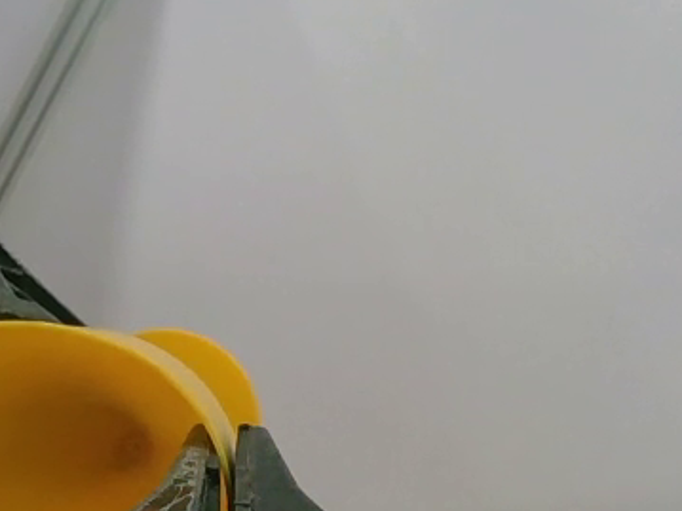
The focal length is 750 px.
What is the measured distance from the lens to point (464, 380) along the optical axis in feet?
2.19

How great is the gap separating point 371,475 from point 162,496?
1.949 feet

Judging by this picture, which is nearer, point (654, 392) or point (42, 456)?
point (42, 456)

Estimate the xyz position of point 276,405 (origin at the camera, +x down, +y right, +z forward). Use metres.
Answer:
(0.144, -0.062, 0.703)

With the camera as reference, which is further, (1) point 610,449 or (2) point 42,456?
(1) point 610,449

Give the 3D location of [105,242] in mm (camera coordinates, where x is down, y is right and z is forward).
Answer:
(-15, -255, 789)

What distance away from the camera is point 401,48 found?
750 millimetres

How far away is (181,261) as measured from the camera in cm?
76.1

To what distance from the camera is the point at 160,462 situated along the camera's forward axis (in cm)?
16.3

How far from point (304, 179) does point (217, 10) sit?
22.2 cm

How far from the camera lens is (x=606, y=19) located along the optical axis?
705mm

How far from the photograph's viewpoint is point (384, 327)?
69.5cm

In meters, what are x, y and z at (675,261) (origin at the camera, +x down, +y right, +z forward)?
(0.007, 0.271, 0.646)

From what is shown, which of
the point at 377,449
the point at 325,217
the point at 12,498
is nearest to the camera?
the point at 12,498

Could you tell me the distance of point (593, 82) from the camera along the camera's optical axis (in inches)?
27.39

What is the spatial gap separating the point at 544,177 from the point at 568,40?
125 millimetres

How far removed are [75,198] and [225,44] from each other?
0.23 metres

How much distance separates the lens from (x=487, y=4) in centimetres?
73.8

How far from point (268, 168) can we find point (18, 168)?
11.82 inches

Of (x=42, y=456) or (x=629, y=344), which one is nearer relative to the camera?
(x=42, y=456)

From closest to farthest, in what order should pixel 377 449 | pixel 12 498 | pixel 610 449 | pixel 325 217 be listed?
pixel 12 498
pixel 610 449
pixel 377 449
pixel 325 217

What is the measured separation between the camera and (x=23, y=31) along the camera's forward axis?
80.0cm

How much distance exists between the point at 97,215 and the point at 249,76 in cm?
22.0
